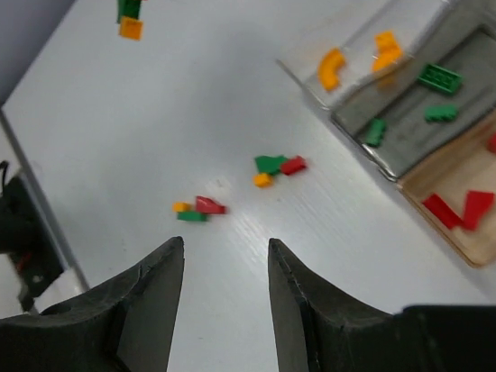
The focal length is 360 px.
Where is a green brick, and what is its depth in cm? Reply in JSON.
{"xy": [439, 78], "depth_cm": 31.5}
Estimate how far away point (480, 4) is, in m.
0.291
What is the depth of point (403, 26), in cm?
34.0
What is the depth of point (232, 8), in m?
0.435
